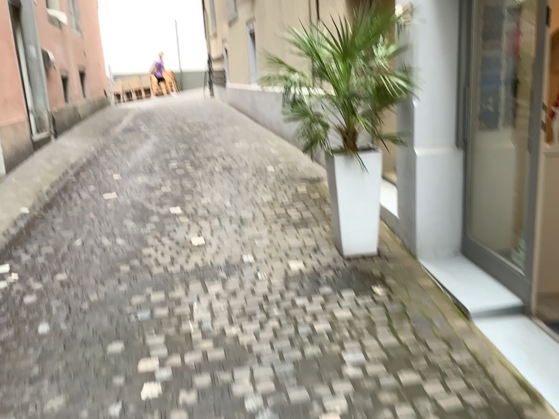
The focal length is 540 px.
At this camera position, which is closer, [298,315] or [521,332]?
[521,332]

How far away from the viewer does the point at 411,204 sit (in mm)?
3626

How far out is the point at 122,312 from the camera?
3056 millimetres

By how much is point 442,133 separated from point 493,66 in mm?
524

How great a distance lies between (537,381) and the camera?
85.5 inches

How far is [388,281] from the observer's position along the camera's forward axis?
325cm

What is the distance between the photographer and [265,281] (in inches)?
131

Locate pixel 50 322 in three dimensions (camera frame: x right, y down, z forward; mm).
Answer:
(-1251, 619, 3001)

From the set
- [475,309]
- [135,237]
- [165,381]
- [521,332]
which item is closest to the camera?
[165,381]

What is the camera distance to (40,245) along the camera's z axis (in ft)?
13.7

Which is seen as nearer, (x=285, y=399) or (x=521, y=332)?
(x=285, y=399)

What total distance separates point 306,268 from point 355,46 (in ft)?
4.57

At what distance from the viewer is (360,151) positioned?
344 centimetres

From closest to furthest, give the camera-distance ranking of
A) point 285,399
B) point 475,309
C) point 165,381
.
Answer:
point 285,399 → point 165,381 → point 475,309

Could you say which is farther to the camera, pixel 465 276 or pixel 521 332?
pixel 465 276

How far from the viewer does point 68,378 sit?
8.13 ft

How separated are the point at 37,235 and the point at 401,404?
336 centimetres

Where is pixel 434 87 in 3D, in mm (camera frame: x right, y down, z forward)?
(968, -764, 3366)

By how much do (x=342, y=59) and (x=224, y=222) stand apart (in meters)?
1.73

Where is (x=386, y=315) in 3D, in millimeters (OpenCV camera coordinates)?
(562, 556, 2851)

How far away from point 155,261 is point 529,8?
283 cm

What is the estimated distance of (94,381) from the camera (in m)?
2.44

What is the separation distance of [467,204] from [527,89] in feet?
2.63
